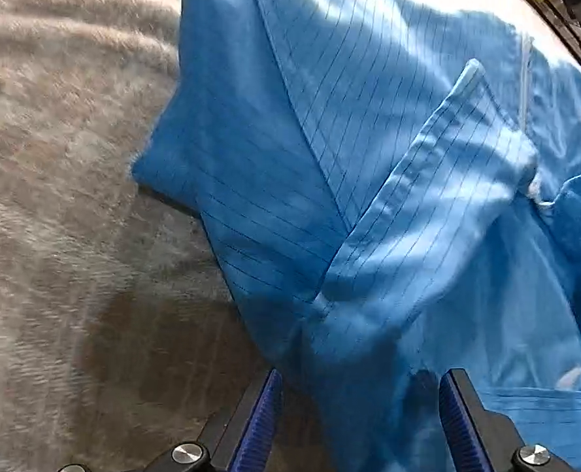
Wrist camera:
estimated depth of the surface at x=480, y=456 ... 3 inches.
farther of the surface at x=68, y=420 and the surface at x=78, y=140 ... The surface at x=78, y=140.
camera depth of the surface at x=59, y=112 ... 7 inches.
the surface at x=406, y=406 distance from lens ... 5 inches.
the surface at x=78, y=140 → the surface at x=480, y=456 length ... 8 inches.
depth to the surface at x=60, y=31 ... 7 inches.
sensor-to-surface at x=111, y=106 distance ... 7 inches.
measured distance the surface at x=60, y=31 to the surface at x=406, y=406 ... 10 inches.
